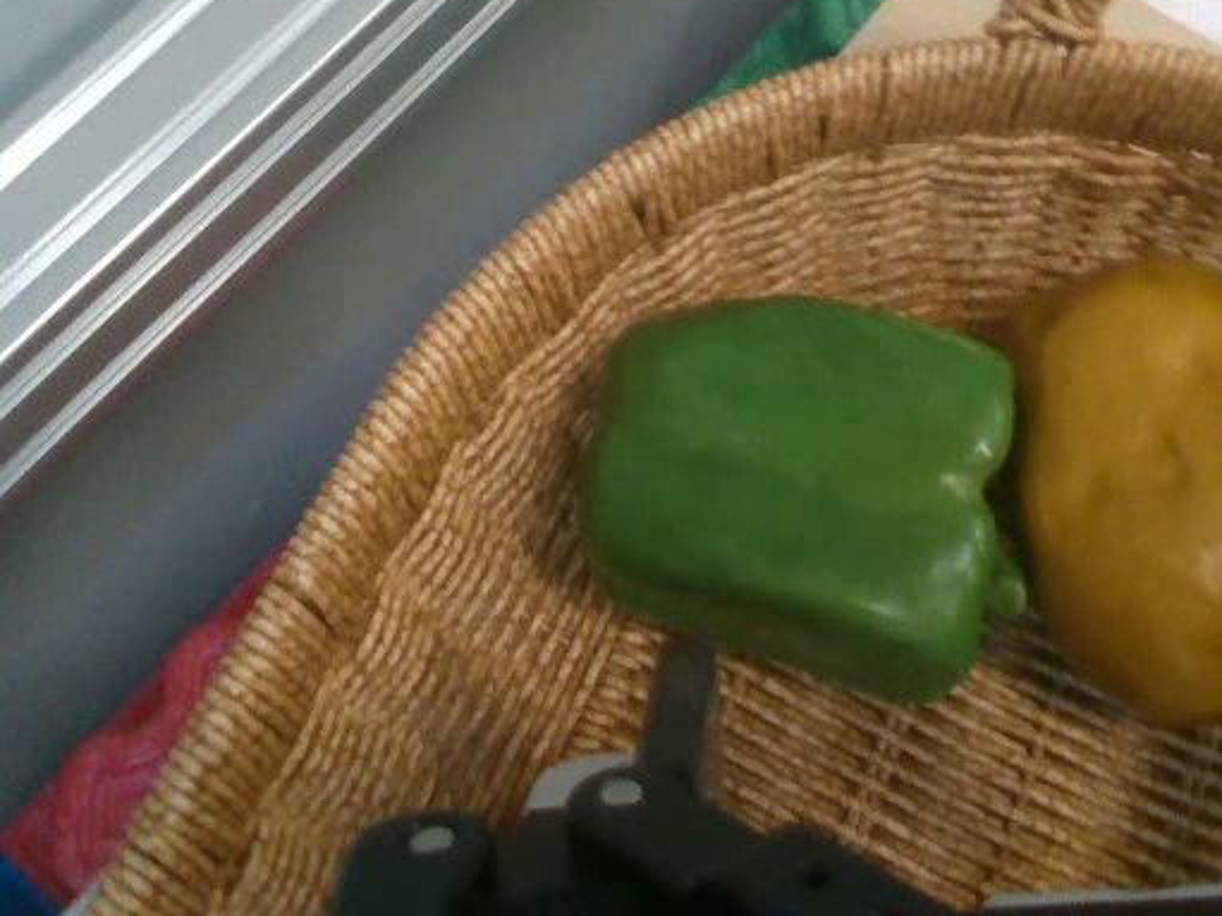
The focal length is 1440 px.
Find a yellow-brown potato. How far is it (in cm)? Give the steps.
Location: (1165, 484)
Endpoints: (1133, 261), (1184, 727)
Size in pixels = √((1184 - 1133)² + (727 - 261)²) = 469 px
Real size ≈ 9.1 cm
Depth = focal length × real size / size in pixels = 1440 × 9.1 / 469 = 27.9 cm
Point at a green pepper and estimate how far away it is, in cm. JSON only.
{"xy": [799, 484], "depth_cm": 25.4}
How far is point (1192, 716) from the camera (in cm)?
27.2
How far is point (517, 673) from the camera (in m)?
0.298
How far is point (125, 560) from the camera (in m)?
0.616
